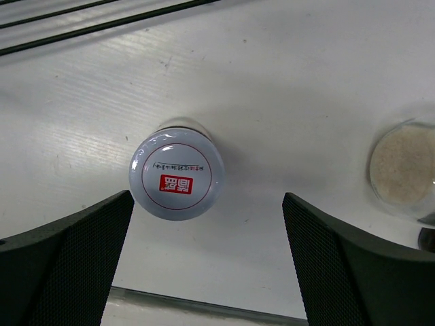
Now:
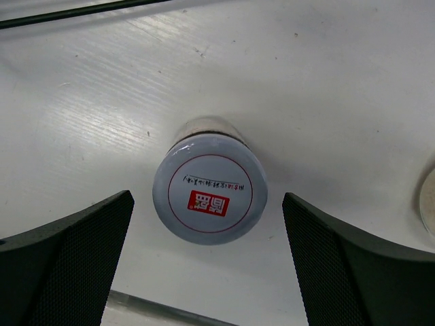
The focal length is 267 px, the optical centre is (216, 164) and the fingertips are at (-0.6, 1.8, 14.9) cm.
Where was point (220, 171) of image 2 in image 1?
[182, 156]
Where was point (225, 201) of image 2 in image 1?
[189, 181]
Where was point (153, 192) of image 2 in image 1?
[130, 179]
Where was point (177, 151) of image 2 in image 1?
[145, 143]
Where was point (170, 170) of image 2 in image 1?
[141, 159]
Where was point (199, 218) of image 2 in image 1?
[170, 197]
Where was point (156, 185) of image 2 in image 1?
[131, 173]
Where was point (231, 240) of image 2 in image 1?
[199, 214]
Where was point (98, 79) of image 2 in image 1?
[77, 94]
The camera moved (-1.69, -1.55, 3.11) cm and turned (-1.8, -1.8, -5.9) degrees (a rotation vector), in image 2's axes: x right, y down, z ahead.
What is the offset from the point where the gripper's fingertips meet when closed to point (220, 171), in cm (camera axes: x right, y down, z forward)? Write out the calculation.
In image 1: (182, 156)
Lens distortion: small
With the camera's turn undone = (182, 156) rotated by (1.8, 1.8, 5.9) degrees = (192, 145)
Parallax in x = 192 - 220 = -28 px
Pixels from centre = 192 - 216 = -24 px
Depth = (focal length * move right - pixels from centre * move ahead) / parallax = (267 * (-1.69) - (-24) * 3.11) / (-28) = (-451.23 - (-74.64)) / (-28) = -376.59 / (-28) = 13.4 cm
Right of the camera = (x - centre x) * depth / focal length = (220 - 216) * 13.4 / 267 = 0.2 cm
Down from the camera = (y - centre y) * depth / focal length = (171 - 164) * 13.4 / 267 = 0.4 cm
Offset = (right, down, depth) - fingertips = (0.2, 0.4, 13.4) - (-0.6, 1.8, 14.9) = (0.8, -1.4, -1.5) cm
Between the fingers? no
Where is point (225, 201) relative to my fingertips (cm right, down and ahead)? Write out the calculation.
In image 1: (189, 181)
Lens distortion: small
With the camera's turn undone = (189, 181) rotated by (1.8, 1.8, 5.9) degrees = (196, 170)
Parallax in y = 170 - 201 = -31 px
Pixels from centre = 170 - 164 = 6 px
Depth = (focal length * move down - pixels from centre * move ahead) / parallax = (267 * (-1.55) - 6 * 3.11) / (-31) = (-413.85 - 18.66) / (-31) = -432.51 / (-31) = 14.0 cm
Right of the camera = (x - centre x) * depth / focal length = (225 - 216) * 14.0 / 267 = 0.5 cm
Down from the camera = (y - centre y) * depth / focal length = (201 - 164) * 14.0 / 267 = 1.9 cm
Offset = (right, down, depth) - fingertips = (0.5, 1.9, 14.0) - (-0.6, 1.8, 14.9) = (1.1, 0.1, -0.9) cm
Between the fingers? yes
